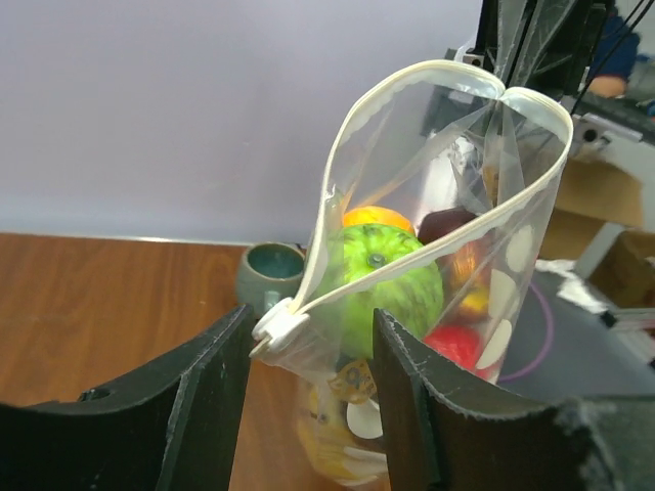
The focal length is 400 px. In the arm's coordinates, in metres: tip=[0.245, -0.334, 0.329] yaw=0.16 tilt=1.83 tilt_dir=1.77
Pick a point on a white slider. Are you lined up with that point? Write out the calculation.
White slider: at (278, 326)
Where the gripper would land if lowered vertically: (312, 314)
Error right in the image ≈ -0.011 m
Error up in the image ≈ -0.012 m
Image right, in the arm's axes = (cos(yaw), sin(yaw)) = (cos(0.16), sin(0.16)) = (0.987, 0.159)
Image up, in the arm's axes = (-sin(yaw), cos(yaw)) = (-0.159, 0.987)
Move = error right * image right + error up * image up = -0.011 * (0.987, 0.159) + (-0.012) * (-0.159, 0.987) = (-0.009, -0.014) m
Target = tip + move = (0.245, -0.334) + (-0.009, -0.014) = (0.236, -0.348) m
Length of the move = sqrt((-0.009)^2 + (-0.014)^2) = 0.017 m
Lined up (within 0.02 m)? 0.017 < 0.02, so yes
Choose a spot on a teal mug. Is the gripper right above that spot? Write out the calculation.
Teal mug: at (260, 278)
Where the gripper would land if lowered vertically: (312, 314)
Error right in the image ≈ -0.046 m
Error up in the image ≈ 0.309 m
Image right, in the arm's axes = (cos(yaw), sin(yaw)) = (cos(0.16), sin(0.16)) = (0.987, 0.159)
Image up, in the arm's axes = (-sin(yaw), cos(yaw)) = (-0.159, 0.987)
Move = error right * image right + error up * image up = -0.046 * (0.987, 0.159) + 0.309 * (-0.159, 0.987) = (-0.095, 0.298) m
Target = tip + move = (0.245, -0.334) + (-0.095, 0.298) = (0.150, -0.036) m
Length of the move = sqrt((-0.095)^2 + 0.298^2) = 0.313 m
Lined up (within 0.02 m)? 0.313 >= 0.02, so no
